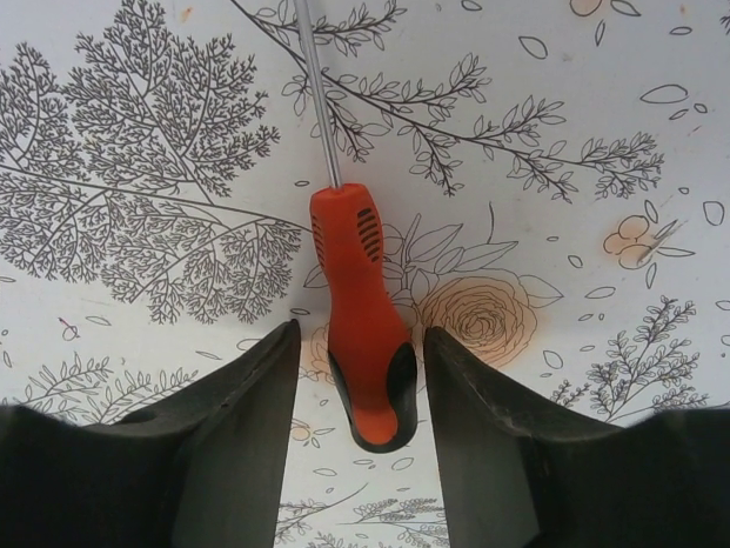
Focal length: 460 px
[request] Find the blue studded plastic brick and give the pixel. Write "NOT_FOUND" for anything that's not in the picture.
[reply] NOT_FOUND
[request] Point to a screwdriver, then give the depth in mm. Write "NOT_FOUND" for anything that's not in the picture.
[reply] (362, 314), 125 millimetres
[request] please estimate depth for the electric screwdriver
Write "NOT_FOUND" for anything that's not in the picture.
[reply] NOT_FOUND
[request] Tell me: point (602, 149) or point (301, 354), which is nearer the camera?
[reply] Point (602, 149), I think.
[request] Please report the distance between the lens and point (558, 75).
[reply] The camera is 112 millimetres from point (558, 75).
